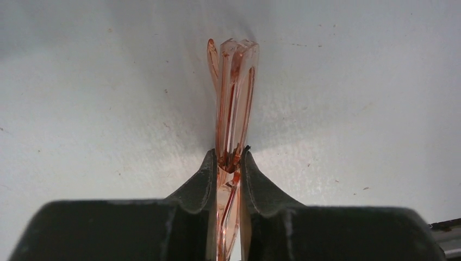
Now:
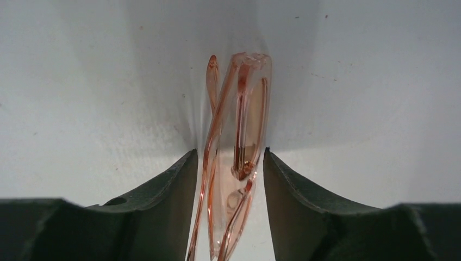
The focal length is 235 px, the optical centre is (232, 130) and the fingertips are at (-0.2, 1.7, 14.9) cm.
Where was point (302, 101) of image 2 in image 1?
[289, 76]
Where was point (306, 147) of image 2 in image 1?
[303, 124]
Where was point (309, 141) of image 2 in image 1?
[306, 117]
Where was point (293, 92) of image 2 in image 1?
[278, 67]
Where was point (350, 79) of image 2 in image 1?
[336, 42]
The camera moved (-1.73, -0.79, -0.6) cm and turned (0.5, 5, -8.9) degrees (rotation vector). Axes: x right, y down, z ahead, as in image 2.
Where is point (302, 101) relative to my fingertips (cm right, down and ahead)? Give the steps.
Match in image 1: (289, 76)
Lens distortion: small
Corrected for the turn = (289, 76) rotated by (-0.5, -5, 8.9) degrees = (275, 87)
Parallax in x = 275 - 302 = -27 px
Pixels from centre = 275 - 232 = 43 px
Depth = (focal length · move right - pixels from centre · move ahead) / parallax = (235 · (-1.73) - 43 · (-0.6)) / (-27) = (-406.55 - (-25.8)) / (-27) = -380.75 / (-27) = 14.1 cm
Right of the camera = (x - centre x) · depth / focal length = (302 - 232) · 14.1 / 235 = 4.2 cm
Down from the camera = (y - centre y) · depth / focal length = (101 - 130) · 14.1 / 235 = -1.7 cm
Offset = (right, down, depth) - fingertips = (4.2, -1.7, 14.1) - (-0.2, 1.7, 14.9) = (4.4, -3.4, -0.8) cm
If I closed now, would that point be between the fingertips? no
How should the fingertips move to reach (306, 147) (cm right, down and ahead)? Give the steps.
Match in image 1: (303, 124)
Lens distortion: small
Corrected for the turn = (303, 124) rotated by (-0.5, -5, 8.9) degrees = (281, 135)
Parallax in x = 281 - 306 = -25 px
Pixels from centre = 281 - 232 = 49 px
Depth = (focal length · move right - pixels from centre · move ahead) / parallax = (235 · (-1.73) - 49 · (-0.6)) / (-25) = (-406.55 - (-29.4)) / (-25) = -377.15 / (-25) = 15.1 cm
Right of the camera = (x - centre x) · depth / focal length = (306 - 232) · 15.1 / 235 = 4.8 cm
Down from the camera = (y - centre y) · depth / focal length = (147 - 130) · 15.1 / 235 = 1.1 cm
Offset = (right, down, depth) - fingertips = (4.8, 1.1, 15.1) - (-0.2, 1.7, 14.9) = (5.0, -0.6, 0.2) cm
If I closed now, would that point be between the fingertips? maybe
